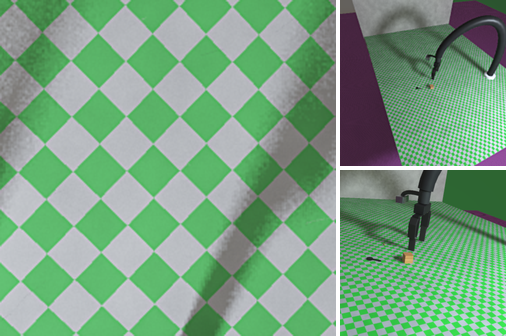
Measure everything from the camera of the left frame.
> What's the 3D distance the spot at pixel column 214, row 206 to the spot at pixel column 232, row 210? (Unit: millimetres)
8
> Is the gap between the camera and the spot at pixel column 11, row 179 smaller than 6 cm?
No
